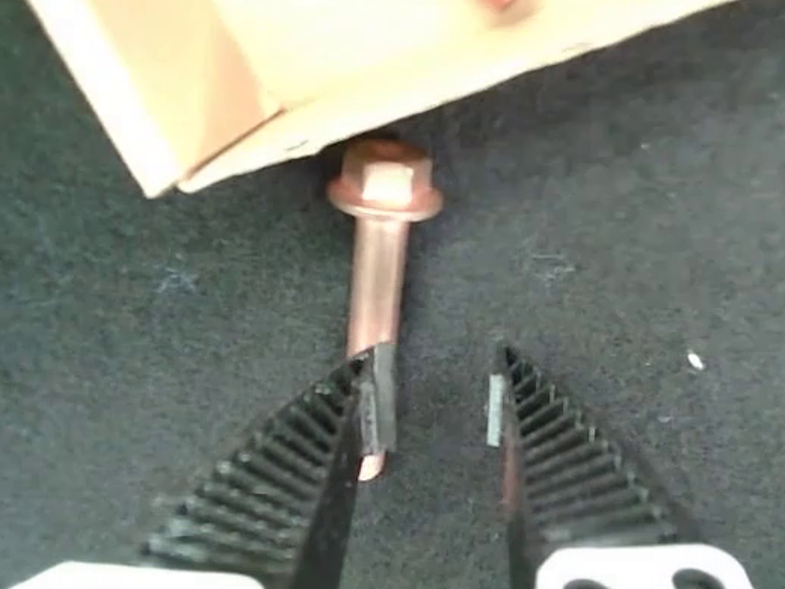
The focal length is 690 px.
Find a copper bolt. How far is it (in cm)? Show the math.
Position in the image: (385, 189)
Edges: (378, 140), (399, 317)
Apparent span = sqrt((399 - 378)**2 + (317 - 140)**2) = 178 px
Real span ~ 3.5 cm
Depth = focal length * real span / apparent span = 690 * 3.5 / 178 = 13.6 cm
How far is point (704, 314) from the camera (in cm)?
13.5
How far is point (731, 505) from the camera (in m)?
0.15
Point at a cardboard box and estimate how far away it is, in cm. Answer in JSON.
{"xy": [334, 38], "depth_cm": 12.3}
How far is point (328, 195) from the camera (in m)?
0.13
